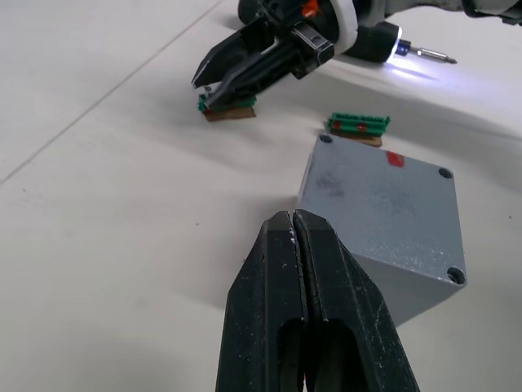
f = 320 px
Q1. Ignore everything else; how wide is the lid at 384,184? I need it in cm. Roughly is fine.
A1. It measures about 7 cm.

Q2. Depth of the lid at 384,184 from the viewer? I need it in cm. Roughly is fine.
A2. Somewhere near 15 cm.

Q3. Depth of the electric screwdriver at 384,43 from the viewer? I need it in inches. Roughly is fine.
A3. Its depth is about 12 in.

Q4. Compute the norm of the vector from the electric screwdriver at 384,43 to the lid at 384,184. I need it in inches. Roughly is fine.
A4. Estimated: 9 in.

